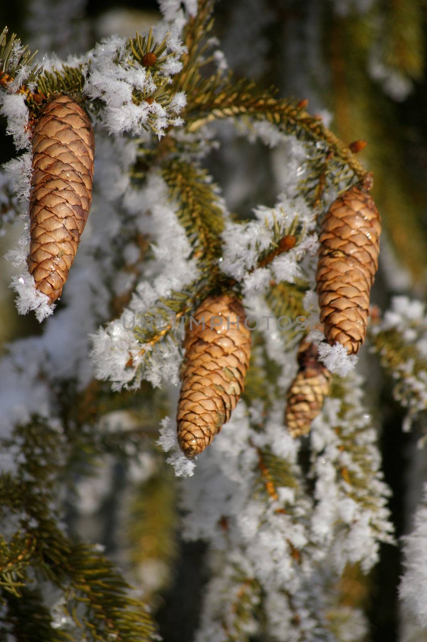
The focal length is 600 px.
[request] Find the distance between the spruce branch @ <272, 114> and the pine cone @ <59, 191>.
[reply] about 0.160 metres
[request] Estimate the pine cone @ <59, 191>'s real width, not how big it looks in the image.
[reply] about 0.031 metres
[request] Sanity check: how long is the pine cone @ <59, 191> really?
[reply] about 0.110 metres
